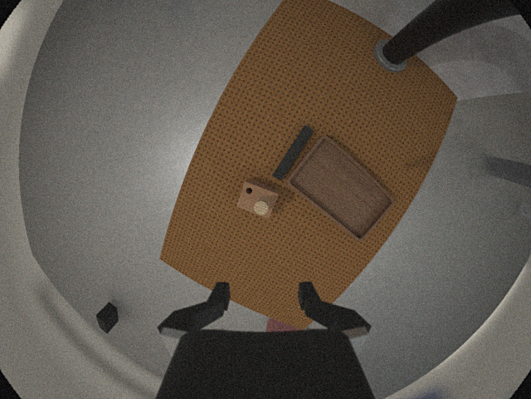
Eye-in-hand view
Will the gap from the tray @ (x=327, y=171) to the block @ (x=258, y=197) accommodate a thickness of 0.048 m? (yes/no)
no
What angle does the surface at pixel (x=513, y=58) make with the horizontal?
approx. 90°
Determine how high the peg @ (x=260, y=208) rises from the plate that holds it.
approx. 0.034 m
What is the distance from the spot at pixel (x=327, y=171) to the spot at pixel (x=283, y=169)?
approx. 0.100 m
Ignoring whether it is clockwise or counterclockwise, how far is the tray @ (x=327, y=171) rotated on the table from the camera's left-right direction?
approx. 36°
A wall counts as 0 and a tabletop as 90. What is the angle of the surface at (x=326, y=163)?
approx. 90°
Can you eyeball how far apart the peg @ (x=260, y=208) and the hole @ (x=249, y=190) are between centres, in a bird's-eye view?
approx. 0.041 m
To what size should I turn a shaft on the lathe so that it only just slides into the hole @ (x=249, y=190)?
approx. 0.014 m
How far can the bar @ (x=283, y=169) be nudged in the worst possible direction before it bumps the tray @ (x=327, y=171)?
approx. 0.009 m
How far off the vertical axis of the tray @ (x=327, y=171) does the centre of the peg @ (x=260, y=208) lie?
approx. 0.187 m
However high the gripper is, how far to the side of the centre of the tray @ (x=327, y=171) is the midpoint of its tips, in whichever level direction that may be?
approx. 0.147 m
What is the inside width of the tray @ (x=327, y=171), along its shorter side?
approx. 0.124 m
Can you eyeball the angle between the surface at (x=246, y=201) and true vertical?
approx. 90°
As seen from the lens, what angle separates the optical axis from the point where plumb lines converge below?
approx. 17°
